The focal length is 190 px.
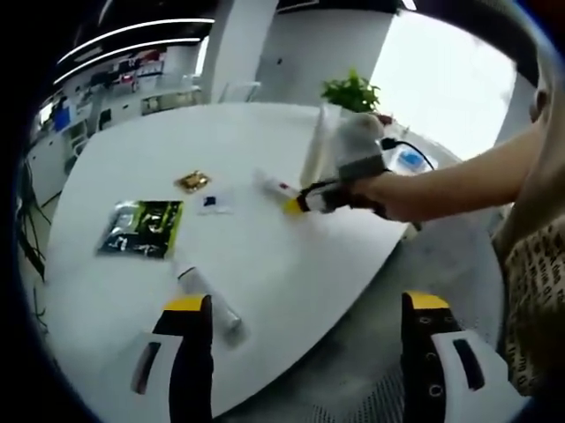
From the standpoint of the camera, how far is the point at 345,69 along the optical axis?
2004 mm

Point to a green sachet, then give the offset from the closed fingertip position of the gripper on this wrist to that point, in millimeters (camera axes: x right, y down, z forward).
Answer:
(141, 227), offset (-250, -33, 91)

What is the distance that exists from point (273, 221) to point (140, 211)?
0.244 meters

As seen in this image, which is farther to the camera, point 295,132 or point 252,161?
point 295,132

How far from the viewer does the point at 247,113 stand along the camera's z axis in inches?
32.72

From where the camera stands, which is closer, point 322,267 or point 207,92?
point 322,267

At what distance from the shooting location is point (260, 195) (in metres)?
0.352

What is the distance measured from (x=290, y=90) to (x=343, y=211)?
3059mm

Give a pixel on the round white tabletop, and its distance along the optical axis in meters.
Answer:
(265,256), 0.254 meters

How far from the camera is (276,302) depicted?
20.8cm

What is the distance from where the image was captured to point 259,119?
772 millimetres

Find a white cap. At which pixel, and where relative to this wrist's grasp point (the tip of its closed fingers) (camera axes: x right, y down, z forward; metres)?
(231, 323), offset (-0.065, 0.055, 0.028)

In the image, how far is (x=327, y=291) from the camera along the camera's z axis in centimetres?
23.6

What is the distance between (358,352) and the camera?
18.8 centimetres

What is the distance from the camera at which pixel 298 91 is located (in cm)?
254.2

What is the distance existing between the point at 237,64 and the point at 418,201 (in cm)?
298.7

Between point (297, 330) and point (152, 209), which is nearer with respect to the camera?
point (297, 330)

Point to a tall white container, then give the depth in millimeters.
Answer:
(316,145), 308 millimeters

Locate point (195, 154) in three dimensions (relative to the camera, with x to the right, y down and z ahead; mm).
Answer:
(-274, -162, 411)

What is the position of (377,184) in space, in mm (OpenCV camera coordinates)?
(92, -39, 210)

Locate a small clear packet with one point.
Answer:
(212,204)

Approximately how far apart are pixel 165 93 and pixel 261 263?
99.85 inches

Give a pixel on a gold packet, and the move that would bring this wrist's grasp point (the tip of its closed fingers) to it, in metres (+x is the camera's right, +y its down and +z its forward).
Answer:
(191, 182), offset (-0.220, -0.119, 0.203)
